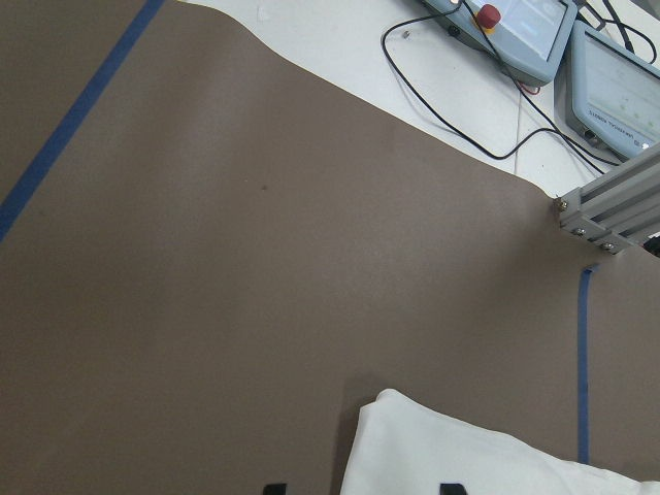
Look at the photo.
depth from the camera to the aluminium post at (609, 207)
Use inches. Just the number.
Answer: 15.1
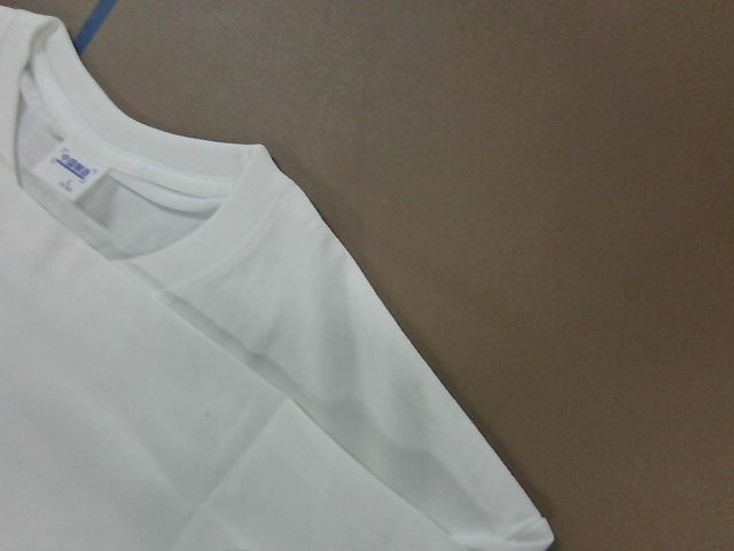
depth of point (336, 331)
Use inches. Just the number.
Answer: 9.3
